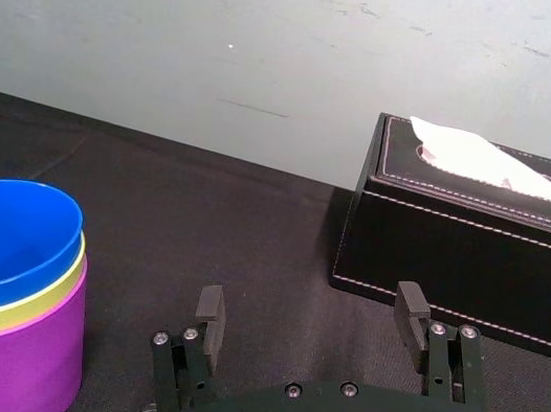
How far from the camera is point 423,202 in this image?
246 mm

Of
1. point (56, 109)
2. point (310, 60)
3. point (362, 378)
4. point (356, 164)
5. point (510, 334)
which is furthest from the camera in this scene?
point (356, 164)

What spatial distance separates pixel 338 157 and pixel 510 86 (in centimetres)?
26.7

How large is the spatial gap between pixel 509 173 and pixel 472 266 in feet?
0.242

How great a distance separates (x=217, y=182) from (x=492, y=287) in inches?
9.67

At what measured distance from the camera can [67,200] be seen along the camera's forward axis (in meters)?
0.171

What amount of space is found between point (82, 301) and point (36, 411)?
54 millimetres

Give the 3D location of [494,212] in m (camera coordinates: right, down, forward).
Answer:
(0.130, 0.004, 0.240)

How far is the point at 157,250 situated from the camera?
0.303m

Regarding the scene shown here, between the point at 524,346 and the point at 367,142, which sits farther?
the point at 367,142

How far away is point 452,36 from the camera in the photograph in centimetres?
55.1

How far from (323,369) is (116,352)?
4.67 inches

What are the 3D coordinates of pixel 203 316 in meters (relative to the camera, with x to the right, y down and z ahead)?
(-0.028, 0.044, 0.164)

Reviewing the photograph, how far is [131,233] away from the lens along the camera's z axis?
312mm

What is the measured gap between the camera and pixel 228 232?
0.334 meters

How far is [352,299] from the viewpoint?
296 millimetres

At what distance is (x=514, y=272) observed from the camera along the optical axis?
254 mm

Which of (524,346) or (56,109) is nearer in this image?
(524,346)

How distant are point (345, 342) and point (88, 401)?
0.150 m

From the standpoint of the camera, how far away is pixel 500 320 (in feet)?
0.906

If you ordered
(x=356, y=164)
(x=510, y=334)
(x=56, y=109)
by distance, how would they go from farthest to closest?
(x=356, y=164)
(x=56, y=109)
(x=510, y=334)

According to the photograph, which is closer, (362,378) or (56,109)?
(362,378)

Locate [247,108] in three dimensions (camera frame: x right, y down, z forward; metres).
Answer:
(-0.046, -0.162, 0.687)
